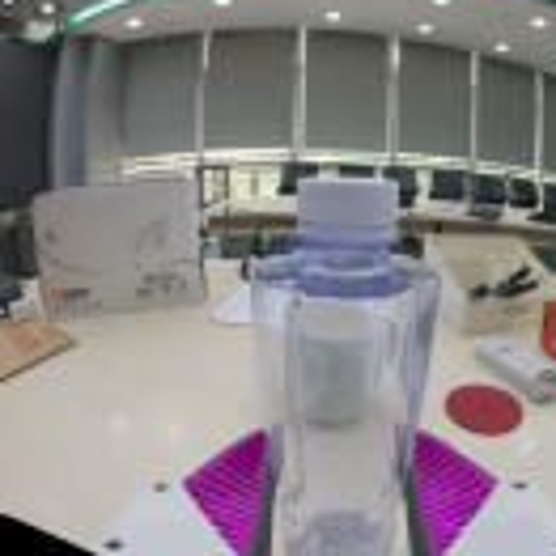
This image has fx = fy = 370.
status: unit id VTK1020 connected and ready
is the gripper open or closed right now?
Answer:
it's partly open, with its fingers on either side of the bottle.
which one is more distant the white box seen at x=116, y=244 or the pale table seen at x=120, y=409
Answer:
white box
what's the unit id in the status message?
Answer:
VTK1020
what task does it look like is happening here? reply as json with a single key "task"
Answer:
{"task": "grasping a clear plastic bottle"}
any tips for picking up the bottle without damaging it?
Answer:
grip it gently, don't squeeze hard
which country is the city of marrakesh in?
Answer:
morocco
